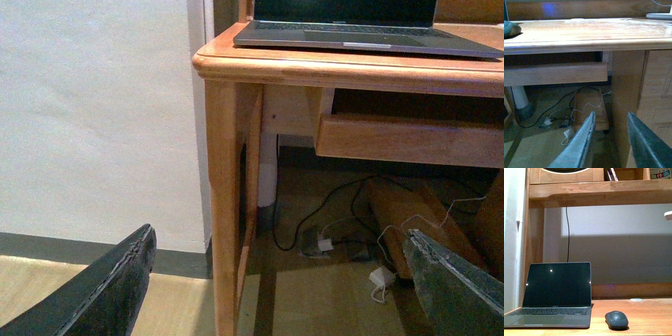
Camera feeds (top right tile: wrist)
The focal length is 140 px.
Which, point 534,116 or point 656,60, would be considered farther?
point 534,116

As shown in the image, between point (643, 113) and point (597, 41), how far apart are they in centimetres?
28.2

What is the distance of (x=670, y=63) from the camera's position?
34.6 cm

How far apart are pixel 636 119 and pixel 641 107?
14.66 inches

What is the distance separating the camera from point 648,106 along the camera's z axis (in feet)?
1.394

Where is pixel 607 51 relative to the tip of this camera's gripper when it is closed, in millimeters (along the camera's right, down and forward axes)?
(33, -106, 251)

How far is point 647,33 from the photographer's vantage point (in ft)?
1.225

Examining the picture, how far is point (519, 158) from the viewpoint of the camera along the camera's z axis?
0.872 meters

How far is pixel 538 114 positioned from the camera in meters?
1.155

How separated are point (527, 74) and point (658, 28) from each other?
1.355 feet

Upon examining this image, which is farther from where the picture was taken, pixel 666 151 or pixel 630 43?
pixel 630 43

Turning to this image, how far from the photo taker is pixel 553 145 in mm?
922

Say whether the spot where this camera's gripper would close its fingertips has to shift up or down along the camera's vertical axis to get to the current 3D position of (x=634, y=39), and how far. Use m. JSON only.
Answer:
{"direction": "up", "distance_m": 0.129}

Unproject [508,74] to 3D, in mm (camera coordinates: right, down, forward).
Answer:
(-192, -22, 350)

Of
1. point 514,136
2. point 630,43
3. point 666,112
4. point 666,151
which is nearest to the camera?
point 666,151

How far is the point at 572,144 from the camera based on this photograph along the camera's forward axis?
0.069 meters

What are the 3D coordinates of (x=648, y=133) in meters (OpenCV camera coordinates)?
(0.033, 0.027, 0.073)

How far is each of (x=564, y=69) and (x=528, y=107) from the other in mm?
921

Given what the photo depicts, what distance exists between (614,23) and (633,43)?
0.284 metres

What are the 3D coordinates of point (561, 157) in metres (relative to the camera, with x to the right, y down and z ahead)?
(-0.011, 0.032, 0.062)

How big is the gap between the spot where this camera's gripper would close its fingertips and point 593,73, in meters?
0.259

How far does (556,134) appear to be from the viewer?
3.224 feet

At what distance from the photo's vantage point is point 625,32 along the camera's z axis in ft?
1.296

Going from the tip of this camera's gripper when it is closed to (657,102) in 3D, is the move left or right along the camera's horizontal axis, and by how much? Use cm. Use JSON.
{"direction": "right", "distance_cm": 20.1}

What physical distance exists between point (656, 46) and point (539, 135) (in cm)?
94.3

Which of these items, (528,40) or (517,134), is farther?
(517,134)

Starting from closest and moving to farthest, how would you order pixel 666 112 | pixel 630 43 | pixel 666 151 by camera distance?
pixel 666 151
pixel 630 43
pixel 666 112
